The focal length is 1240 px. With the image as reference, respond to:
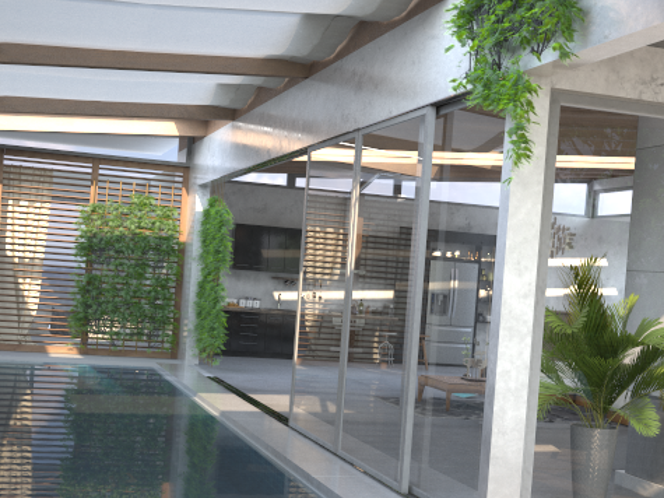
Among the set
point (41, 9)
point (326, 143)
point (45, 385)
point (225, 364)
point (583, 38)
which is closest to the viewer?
point (583, 38)

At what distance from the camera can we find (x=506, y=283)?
23.3 feet

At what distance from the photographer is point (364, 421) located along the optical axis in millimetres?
9676

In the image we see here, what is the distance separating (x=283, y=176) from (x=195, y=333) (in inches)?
186

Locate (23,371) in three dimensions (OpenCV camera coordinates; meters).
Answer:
(-4.08, 1.64, 16.87)

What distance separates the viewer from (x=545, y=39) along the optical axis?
663cm

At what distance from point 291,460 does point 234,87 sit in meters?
6.32

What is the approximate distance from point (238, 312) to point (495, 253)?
14291mm

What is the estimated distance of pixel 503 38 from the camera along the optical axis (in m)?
7.07

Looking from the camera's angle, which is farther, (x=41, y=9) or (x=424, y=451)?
(x=41, y=9)

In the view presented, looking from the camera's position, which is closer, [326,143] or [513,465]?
[513,465]

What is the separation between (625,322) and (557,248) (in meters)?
0.64

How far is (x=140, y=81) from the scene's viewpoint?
14.7m

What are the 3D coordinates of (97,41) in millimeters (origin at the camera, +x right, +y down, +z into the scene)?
(-2028, -1799, 11176)

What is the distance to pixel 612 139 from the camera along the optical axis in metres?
7.34

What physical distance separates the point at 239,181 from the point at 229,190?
0.81ft

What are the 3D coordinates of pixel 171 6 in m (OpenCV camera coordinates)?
(-1.28, -1.95, 10.29)

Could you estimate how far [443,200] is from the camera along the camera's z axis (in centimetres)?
851

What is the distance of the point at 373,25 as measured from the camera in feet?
33.8

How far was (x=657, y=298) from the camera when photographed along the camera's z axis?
24.3 feet

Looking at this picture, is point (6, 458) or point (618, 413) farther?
point (6, 458)

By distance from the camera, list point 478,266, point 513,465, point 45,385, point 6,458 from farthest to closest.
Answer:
point 45,385 → point 6,458 → point 478,266 → point 513,465

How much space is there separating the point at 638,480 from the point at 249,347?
47.8ft
